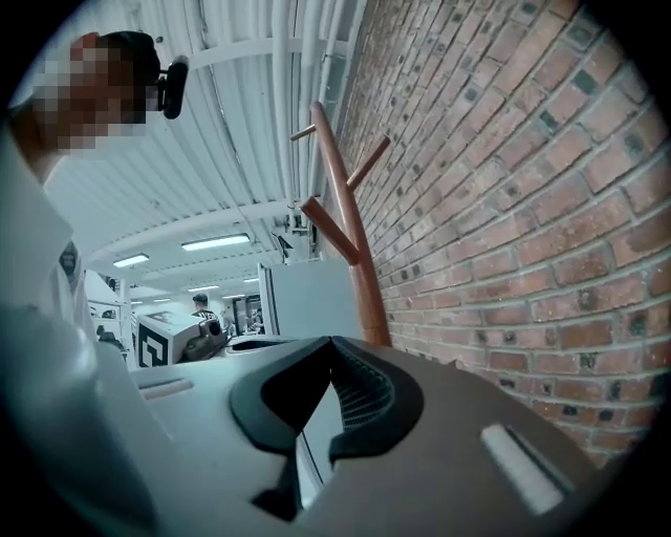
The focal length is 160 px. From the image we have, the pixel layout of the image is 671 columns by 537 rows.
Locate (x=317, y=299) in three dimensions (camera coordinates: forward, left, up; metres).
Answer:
(0.745, 0.086, -0.170)

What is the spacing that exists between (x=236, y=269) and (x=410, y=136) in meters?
4.403

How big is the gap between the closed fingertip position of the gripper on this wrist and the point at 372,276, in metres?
0.098

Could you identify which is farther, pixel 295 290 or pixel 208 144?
pixel 208 144

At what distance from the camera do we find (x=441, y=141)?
1.040 feet

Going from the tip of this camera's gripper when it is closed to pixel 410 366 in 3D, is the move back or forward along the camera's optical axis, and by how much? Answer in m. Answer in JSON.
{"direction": "back", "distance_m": 0.041}

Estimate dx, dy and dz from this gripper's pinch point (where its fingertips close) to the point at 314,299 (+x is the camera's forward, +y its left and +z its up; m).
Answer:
(0.636, 0.094, -0.116)

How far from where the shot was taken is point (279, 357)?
0.075 m

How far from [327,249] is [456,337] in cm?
192.4

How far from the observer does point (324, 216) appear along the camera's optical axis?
5.60 inches

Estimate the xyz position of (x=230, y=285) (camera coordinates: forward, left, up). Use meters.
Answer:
(3.687, 2.755, -0.568)

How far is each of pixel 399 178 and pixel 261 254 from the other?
3.929 m

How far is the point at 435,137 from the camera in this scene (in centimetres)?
33.1

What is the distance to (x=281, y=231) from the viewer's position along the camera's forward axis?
3.036 m

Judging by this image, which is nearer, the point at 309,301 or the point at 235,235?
the point at 309,301

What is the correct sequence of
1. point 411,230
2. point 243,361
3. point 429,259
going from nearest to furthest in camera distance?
point 243,361, point 429,259, point 411,230

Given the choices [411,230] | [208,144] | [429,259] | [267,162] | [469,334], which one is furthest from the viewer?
[267,162]

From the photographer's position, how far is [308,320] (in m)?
0.710

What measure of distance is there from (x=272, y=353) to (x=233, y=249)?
4.256 meters

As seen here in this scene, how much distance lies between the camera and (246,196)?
2084 mm

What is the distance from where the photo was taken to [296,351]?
8.3 cm

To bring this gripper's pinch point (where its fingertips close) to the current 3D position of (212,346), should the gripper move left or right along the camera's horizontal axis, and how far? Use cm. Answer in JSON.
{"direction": "left", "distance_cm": 14.1}

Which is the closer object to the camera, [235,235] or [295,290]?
[295,290]

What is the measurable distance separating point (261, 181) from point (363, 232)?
228.0 centimetres

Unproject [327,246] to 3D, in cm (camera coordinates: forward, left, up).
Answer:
(217.6, 10.2, 24.0)

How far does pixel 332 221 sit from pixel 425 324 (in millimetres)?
574

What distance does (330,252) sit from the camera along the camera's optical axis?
201.0 centimetres
